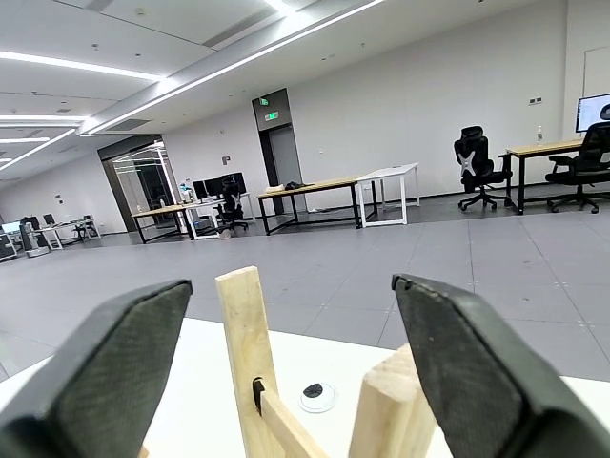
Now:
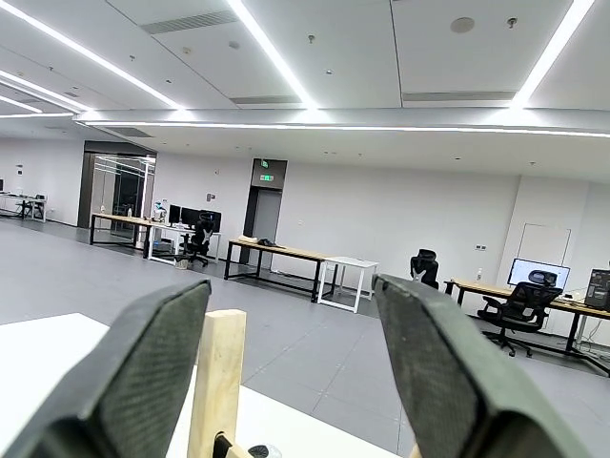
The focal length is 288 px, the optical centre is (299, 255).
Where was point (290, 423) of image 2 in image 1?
[339, 357]
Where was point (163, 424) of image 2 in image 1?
on the gripper
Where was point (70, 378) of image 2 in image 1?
on the gripper
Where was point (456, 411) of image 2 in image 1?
on the gripper
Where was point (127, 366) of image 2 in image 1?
on the gripper
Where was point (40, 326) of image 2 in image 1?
hidden
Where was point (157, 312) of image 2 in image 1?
on the gripper
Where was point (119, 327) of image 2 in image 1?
on the gripper
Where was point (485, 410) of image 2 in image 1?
on the gripper
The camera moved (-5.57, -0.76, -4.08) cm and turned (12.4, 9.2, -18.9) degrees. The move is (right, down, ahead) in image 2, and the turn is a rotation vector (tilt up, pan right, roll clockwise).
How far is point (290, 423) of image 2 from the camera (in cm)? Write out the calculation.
Match in image 1: (339, 357)
Lens distortion: small
Without the rotation = (339, 357) rotated by (-12.4, -9.2, 18.9) degrees = (245, 434)
Disparity in x = 245 - 290 = -45 px
Pixels from centre = 245 - 299 = -54 px
Depth = (focal length * move right - pixels from centre * move ahead) / disparity = (288 * (-5.57) - (-54) * (-4.08)) / (-45) = (-1604.16 - 220.32) / (-45) = -1824.48 / (-45) = 40.5 cm
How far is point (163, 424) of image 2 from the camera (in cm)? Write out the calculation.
Match in image 1: it moves with the camera, so can't triangulate
Estimated depth: about 6.9 cm
